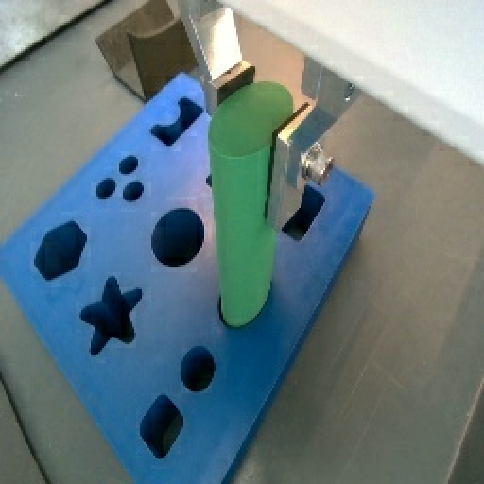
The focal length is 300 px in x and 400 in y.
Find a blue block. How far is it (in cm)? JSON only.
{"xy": [178, 394], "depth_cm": 19.0}
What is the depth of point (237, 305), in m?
0.190
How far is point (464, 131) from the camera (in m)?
0.064
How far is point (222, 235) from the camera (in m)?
0.155
